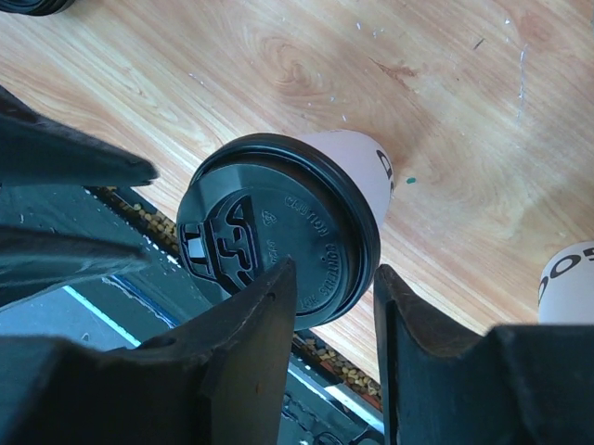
<question>What's the fingertip-to-target distance if the target is the cup at pixel 289,195?
1. 22.8 cm
2. 11.9 cm
3. 6.2 cm
4. 3.2 cm</question>
<answer>4</answer>
